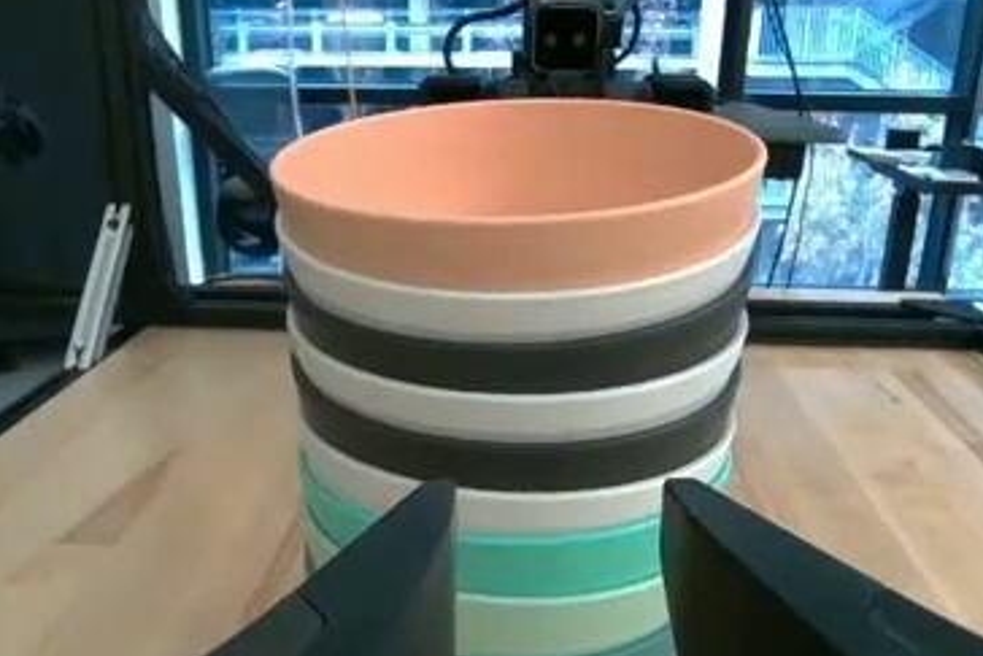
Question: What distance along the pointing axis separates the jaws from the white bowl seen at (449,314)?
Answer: The white bowl seen at (449,314) is 11.6 centimetres ahead.

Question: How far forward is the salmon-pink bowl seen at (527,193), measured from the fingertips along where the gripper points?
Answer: Something like 24.6 centimetres.

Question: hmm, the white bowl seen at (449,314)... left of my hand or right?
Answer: Should be left.

